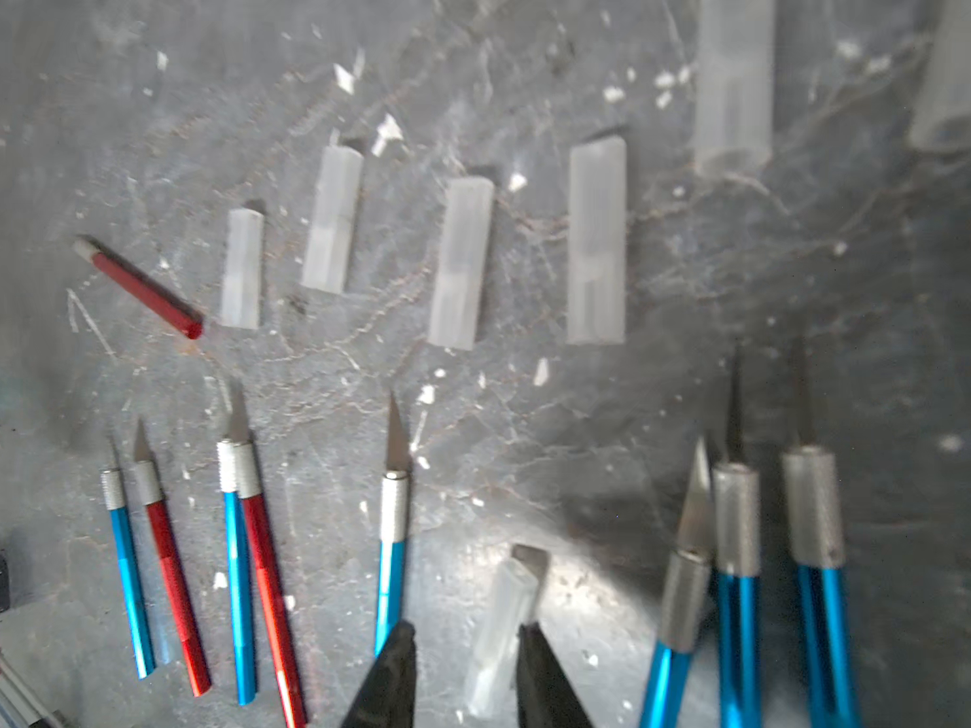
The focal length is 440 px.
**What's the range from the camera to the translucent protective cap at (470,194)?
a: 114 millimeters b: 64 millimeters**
a

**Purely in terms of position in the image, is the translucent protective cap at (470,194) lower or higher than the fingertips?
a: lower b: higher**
b

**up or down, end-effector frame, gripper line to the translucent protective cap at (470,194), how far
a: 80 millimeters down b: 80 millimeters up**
b

